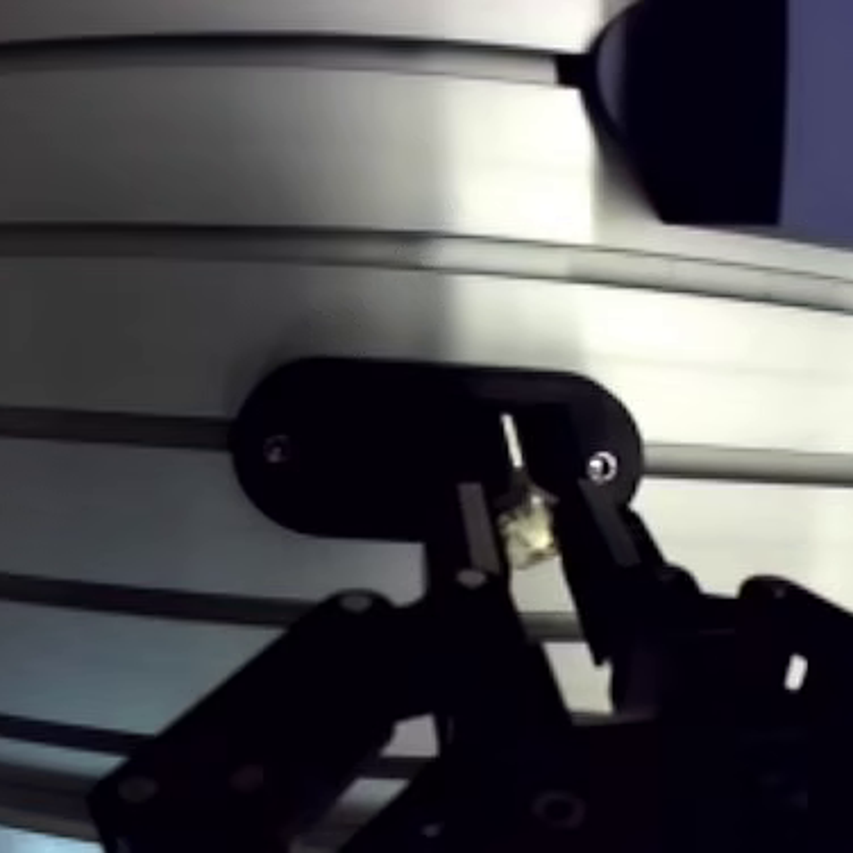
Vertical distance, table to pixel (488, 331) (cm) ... 0.0
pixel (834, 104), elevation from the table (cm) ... 7.0
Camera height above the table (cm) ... 21.9
